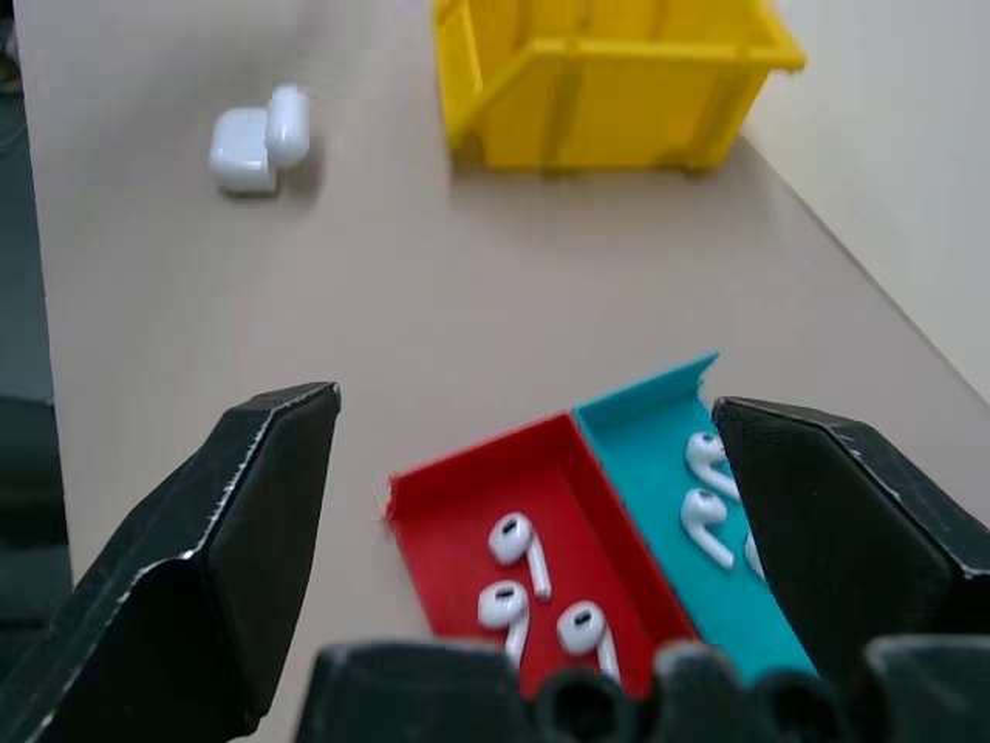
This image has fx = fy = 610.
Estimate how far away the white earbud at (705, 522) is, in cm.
22.8
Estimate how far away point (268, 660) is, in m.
0.068
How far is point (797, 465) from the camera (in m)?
0.079
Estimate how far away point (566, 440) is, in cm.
22.7
